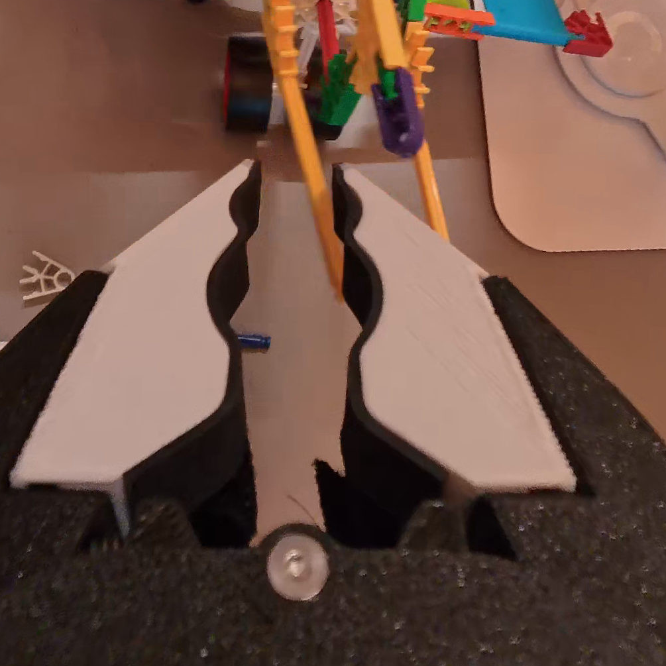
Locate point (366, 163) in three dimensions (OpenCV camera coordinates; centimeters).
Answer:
(1.6, -8.8, 26.4)

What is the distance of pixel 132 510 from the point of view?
0.222ft

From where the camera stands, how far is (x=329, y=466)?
26.6 cm

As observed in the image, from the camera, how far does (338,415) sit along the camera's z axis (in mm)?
266

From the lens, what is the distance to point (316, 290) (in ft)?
0.859

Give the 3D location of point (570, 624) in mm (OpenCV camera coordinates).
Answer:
(21, 25, 55)

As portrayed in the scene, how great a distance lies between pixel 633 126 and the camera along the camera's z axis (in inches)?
11.24

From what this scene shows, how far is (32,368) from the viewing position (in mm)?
76

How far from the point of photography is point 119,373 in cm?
7.7

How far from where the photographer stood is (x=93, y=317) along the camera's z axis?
84 millimetres

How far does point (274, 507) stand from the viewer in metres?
0.263
